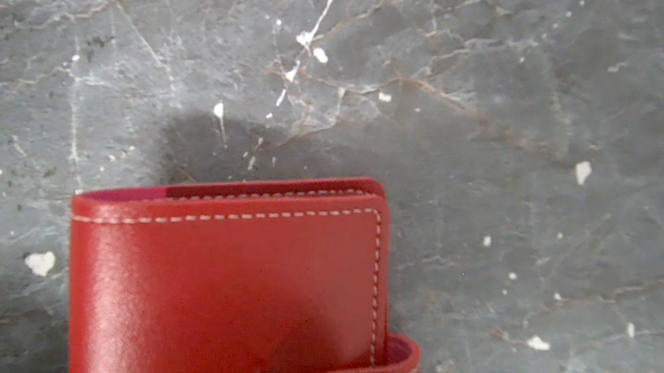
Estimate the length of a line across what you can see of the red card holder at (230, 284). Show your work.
Physical size ≈ 8.0 cm
Opposite edges: (69, 352), (418, 352)
Size in the image = 418 − 69 = 349 px
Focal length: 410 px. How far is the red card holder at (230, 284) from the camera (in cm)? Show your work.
Depth = focal length × physical size / size in the image = 410 × 8.0 / 349 = 9.4 cm
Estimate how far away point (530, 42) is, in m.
0.117
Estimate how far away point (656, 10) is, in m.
0.116
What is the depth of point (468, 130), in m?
0.118
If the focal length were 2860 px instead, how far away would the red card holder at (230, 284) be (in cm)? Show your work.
Depth = focal length × physical size / size in the image = 2860 × 8.0 / 349 = 65.6 cm
